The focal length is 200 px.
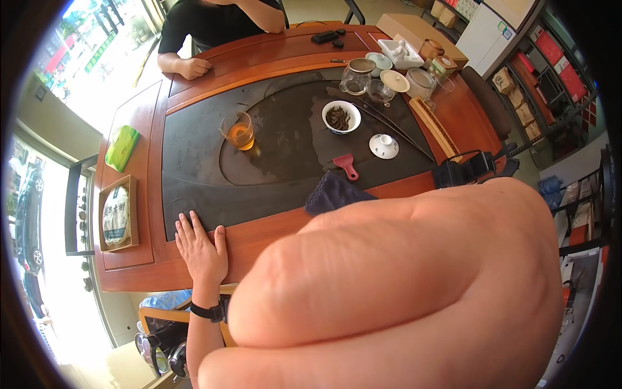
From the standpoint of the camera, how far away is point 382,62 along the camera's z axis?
1.586 ft

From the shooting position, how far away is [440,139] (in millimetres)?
474

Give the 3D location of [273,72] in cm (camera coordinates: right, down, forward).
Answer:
(-11.7, -37.7, 52.8)

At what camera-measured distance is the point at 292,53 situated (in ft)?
1.96

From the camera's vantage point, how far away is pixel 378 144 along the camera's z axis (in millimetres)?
464

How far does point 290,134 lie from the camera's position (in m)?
0.49

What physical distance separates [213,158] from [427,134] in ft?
1.96

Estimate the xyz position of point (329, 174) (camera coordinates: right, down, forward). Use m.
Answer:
(0.039, -0.042, 0.441)

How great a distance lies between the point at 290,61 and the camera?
0.54 meters

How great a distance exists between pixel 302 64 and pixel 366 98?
0.23m

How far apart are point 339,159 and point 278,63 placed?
1.272 ft

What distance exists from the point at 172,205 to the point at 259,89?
0.41m

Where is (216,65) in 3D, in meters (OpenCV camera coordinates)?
(-0.359, -0.484, 0.573)

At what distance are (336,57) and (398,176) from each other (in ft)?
1.44

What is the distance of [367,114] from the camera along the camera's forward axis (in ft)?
1.66

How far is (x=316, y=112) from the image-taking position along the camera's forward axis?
0.50 meters

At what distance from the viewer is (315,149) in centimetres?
48.2
